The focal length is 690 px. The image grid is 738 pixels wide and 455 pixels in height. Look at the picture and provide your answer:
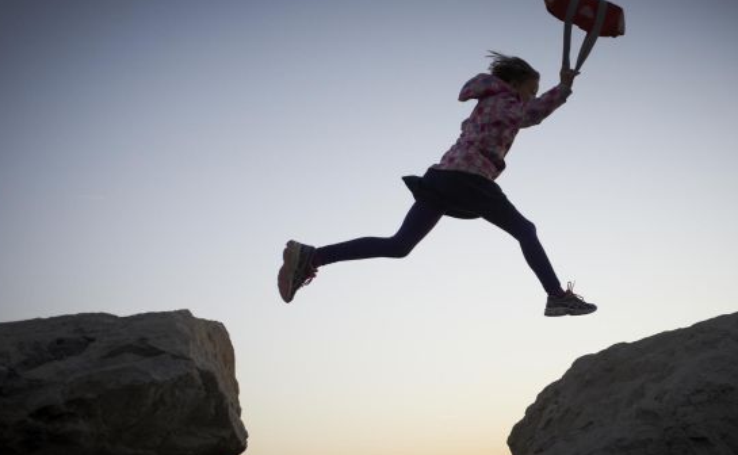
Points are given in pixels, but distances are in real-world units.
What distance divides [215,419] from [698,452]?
2.78m

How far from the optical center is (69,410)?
3.74m

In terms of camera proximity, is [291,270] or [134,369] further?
[291,270]

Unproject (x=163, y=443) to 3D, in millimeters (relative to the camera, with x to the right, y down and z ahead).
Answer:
(-1208, 1268, 4038)

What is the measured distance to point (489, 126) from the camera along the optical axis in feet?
16.3

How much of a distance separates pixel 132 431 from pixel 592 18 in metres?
4.27

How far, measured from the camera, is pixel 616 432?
4.01 m

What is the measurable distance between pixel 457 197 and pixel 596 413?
68.0 inches

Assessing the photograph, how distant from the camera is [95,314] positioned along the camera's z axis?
4.65 metres

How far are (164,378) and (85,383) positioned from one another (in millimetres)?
414

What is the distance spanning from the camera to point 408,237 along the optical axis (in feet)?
16.8

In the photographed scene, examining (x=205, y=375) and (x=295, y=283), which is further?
(x=295, y=283)

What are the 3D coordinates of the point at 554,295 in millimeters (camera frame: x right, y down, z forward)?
(1298, 479, 4821)

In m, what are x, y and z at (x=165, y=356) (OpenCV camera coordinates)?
(-1.21, 0.77, 4.10)

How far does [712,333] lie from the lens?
4587 millimetres

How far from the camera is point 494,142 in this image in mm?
4969

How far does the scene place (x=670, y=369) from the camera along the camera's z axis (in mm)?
4452

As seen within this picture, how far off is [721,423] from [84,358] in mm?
3645

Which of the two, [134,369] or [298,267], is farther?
[298,267]

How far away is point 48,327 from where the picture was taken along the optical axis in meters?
4.42

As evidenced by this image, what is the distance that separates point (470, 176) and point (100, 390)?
2.77 m
